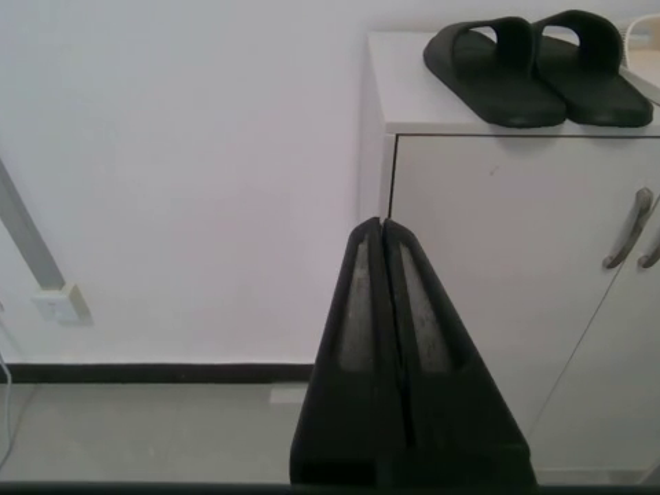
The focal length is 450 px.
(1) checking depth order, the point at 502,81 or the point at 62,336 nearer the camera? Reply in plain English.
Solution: The point at 502,81, by the look of it.
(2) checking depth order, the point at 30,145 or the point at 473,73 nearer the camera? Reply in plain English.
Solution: The point at 473,73, by the look of it.
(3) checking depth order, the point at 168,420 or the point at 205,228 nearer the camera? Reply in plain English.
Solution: The point at 205,228, by the look of it.
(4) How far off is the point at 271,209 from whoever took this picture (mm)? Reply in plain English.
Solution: Close to 786 millimeters.
